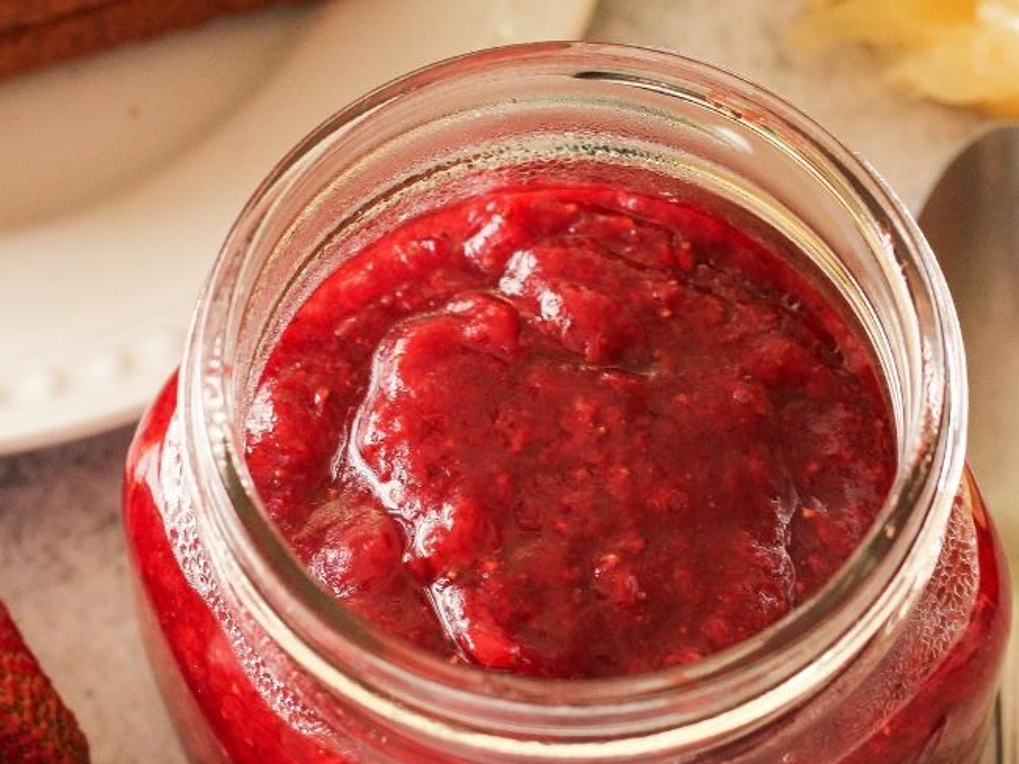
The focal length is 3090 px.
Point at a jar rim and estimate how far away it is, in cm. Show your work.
Pixel: (628, 695)
Opposite edges: (226, 564), (960, 379)
Size in the image = sqrt((960 - 226)^2 + (564 - 379)^2) = 757 px
Physical size: about 7.3 cm
Depth = focal length * physical size / size in the image = 3090 * 7.3 / 757 = 29.8 cm
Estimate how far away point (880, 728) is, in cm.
31.9
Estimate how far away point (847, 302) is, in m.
0.339
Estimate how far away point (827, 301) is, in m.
0.342
